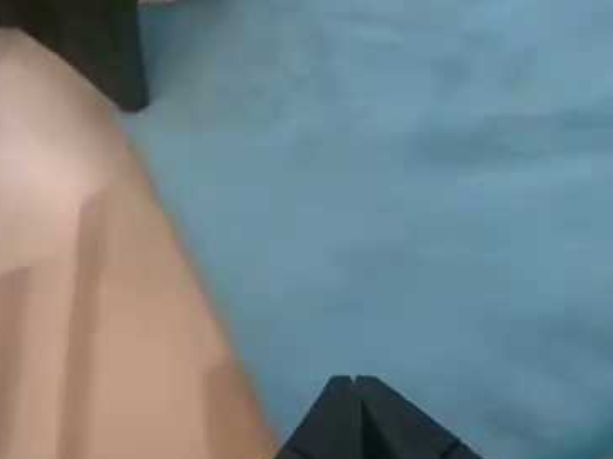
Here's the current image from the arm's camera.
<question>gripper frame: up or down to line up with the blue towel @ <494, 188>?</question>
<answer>Up.</answer>
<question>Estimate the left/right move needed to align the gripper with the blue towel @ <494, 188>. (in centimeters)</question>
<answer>Right 4.4 cm.</answer>
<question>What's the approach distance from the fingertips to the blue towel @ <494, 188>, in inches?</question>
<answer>2.3 in.</answer>
